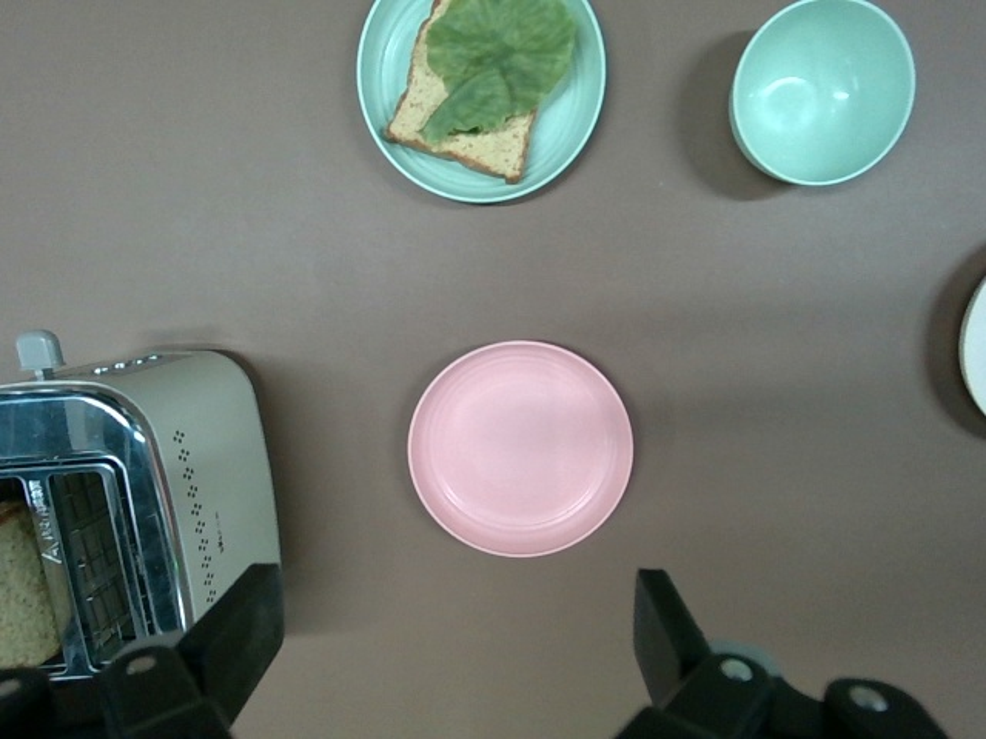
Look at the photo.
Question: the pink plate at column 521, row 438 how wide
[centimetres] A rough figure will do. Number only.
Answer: 20

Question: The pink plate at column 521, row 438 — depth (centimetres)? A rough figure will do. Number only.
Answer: 55

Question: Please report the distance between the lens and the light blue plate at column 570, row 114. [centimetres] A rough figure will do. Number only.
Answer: 49

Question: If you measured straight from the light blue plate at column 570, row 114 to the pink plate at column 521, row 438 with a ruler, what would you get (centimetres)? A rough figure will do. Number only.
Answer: 28

